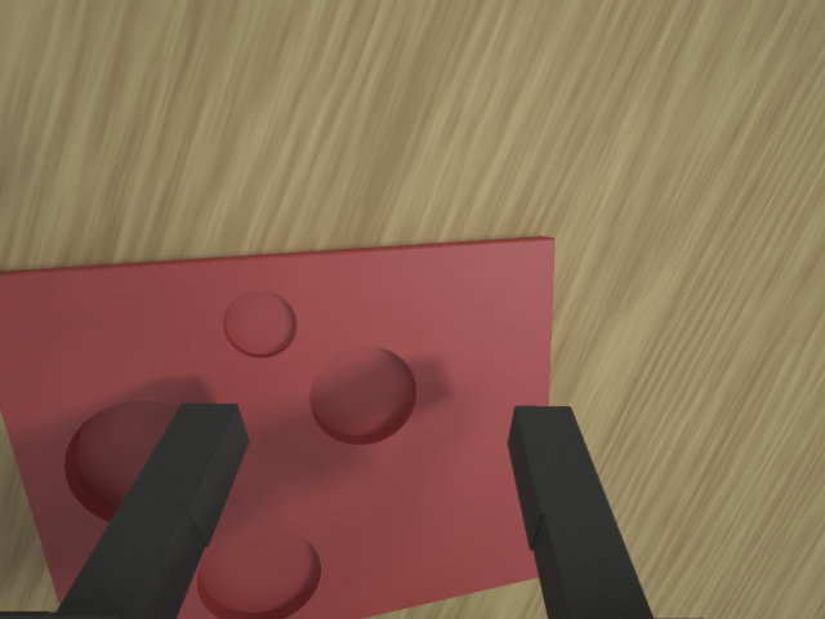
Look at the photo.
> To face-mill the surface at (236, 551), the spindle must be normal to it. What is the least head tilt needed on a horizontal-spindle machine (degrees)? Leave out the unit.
90
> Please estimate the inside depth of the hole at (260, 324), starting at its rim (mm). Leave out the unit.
4
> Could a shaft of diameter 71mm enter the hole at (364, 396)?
No
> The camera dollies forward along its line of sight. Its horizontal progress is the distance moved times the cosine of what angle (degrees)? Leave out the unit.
72
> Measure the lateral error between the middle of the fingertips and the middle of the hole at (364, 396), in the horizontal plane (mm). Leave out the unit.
4
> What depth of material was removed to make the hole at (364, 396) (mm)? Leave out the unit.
6
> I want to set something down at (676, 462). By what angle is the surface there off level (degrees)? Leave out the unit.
0
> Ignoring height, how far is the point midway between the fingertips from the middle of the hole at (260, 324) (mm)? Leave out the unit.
38
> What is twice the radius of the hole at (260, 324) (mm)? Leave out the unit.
21
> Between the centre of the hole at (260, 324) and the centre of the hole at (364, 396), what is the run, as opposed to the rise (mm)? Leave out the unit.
40
